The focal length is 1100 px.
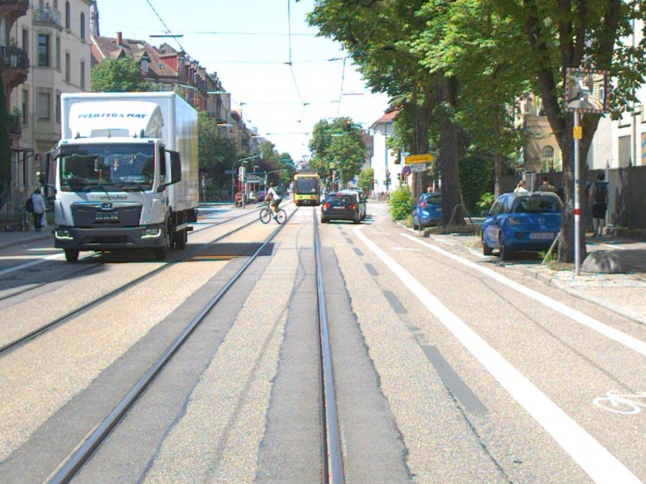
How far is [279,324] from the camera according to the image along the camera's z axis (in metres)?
12.2

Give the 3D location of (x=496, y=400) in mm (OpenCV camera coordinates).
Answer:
(1259, 1095, 7993)

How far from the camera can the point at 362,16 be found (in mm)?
40405

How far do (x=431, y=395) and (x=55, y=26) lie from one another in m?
63.5

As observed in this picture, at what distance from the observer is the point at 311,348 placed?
10.4m

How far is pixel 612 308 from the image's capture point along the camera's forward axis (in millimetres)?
14523

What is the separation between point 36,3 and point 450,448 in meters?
65.1

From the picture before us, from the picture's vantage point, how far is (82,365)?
9.49 metres

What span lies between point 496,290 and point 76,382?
9258 millimetres

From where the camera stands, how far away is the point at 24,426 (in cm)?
709

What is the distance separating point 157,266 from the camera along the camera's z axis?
21.7 metres

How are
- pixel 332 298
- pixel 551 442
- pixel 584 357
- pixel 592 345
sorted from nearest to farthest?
pixel 551 442, pixel 584 357, pixel 592 345, pixel 332 298

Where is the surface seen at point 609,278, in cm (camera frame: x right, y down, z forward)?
(479, 58, 1830)

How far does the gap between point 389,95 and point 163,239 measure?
1457 inches

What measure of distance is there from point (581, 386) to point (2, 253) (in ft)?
68.4

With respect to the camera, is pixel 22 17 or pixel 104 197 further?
pixel 22 17

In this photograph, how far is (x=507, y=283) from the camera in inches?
707

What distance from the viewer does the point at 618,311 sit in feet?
46.8

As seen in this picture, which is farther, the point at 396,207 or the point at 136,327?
the point at 396,207

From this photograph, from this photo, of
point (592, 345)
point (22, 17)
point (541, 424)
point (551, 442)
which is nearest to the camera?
point (551, 442)

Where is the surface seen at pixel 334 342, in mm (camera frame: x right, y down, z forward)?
(106, 920, 10557)

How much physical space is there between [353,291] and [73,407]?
8.63m

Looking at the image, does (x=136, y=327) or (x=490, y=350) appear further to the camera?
(x=136, y=327)
